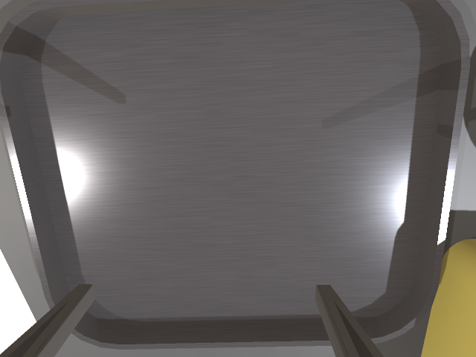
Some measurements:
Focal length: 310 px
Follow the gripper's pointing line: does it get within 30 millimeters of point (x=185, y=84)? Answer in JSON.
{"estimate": false}
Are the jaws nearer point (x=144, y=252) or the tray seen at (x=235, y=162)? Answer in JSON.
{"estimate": "tray seen at (x=235, y=162)"}
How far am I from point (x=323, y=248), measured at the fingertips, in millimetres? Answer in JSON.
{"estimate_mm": 139}
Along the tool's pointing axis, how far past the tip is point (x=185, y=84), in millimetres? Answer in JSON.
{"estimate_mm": 115}
